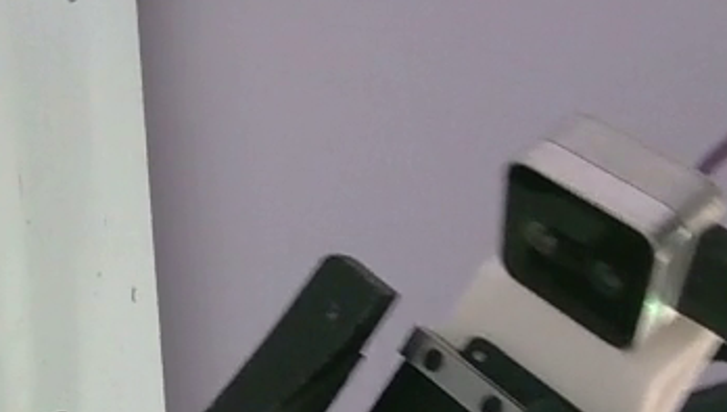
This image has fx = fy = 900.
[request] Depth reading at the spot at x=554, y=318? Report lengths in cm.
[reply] ~23.4 centimetres
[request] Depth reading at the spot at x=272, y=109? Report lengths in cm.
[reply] ~96.4 centimetres
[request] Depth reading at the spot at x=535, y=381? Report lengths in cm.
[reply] ~23.3 centimetres
